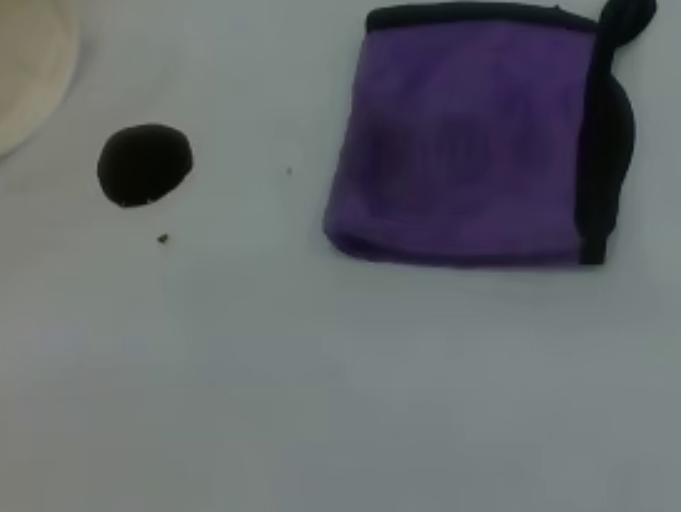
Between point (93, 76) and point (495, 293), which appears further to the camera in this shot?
point (93, 76)

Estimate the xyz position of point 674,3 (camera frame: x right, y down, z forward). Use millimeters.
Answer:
(140, -106, 633)

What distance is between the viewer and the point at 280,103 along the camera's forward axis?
63.1cm

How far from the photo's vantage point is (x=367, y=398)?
547 mm

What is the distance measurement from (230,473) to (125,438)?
0.042 meters

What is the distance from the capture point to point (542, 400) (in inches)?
21.10

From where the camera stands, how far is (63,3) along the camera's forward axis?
641mm

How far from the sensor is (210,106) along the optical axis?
25.01 inches

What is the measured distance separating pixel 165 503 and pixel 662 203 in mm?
217

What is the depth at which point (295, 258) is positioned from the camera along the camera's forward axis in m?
0.586

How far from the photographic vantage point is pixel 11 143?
2.085 feet

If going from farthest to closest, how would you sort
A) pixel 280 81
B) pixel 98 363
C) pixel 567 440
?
pixel 280 81 → pixel 98 363 → pixel 567 440

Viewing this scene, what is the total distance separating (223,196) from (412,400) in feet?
0.402

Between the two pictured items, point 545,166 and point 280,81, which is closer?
point 545,166

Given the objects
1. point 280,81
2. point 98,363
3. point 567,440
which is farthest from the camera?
point 280,81

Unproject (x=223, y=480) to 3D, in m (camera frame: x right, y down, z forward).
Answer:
(-0.041, 0.079, 0.536)

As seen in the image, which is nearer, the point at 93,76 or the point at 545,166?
the point at 545,166

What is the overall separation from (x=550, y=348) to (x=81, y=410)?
0.564 ft

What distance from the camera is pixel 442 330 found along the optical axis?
55.8 cm

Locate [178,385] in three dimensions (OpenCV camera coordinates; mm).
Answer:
(-59, 48, 561)

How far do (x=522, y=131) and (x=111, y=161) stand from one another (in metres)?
0.167

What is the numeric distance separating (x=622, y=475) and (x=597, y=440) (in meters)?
0.016

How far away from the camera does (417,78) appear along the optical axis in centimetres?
61.6
